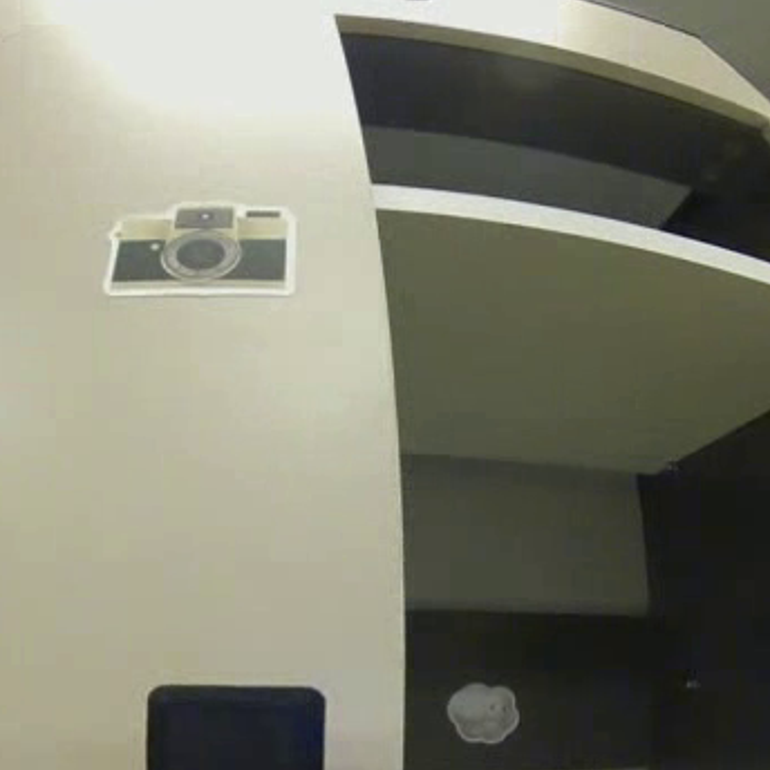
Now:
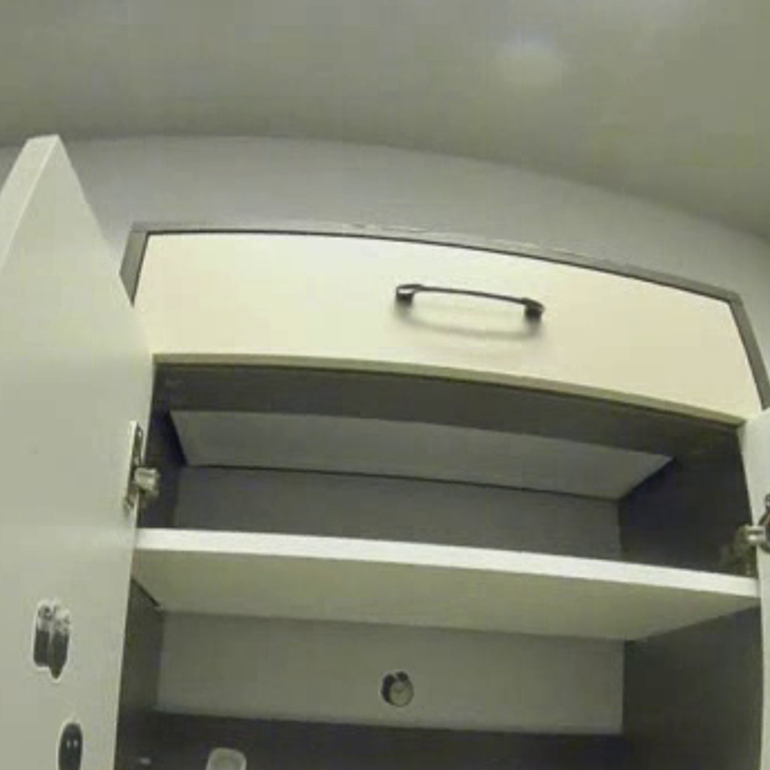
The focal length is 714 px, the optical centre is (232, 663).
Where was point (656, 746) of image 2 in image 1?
[713, 622]
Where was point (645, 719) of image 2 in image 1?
[685, 587]
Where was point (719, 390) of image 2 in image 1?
[724, 84]
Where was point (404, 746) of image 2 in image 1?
hidden
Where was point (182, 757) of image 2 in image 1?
out of view
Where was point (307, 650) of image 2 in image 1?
hidden
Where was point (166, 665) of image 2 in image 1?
out of view
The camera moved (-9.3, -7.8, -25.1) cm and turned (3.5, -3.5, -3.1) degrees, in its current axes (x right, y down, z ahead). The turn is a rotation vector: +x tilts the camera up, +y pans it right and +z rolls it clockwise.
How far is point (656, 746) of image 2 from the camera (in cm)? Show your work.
In image 1: (713, 622)
Lens distortion: too large to triangulate
Depth ≈ 58.7 cm
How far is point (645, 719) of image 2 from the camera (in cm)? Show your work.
In image 1: (685, 587)
Lens distortion: too large to triangulate
Depth ≈ 61.5 cm
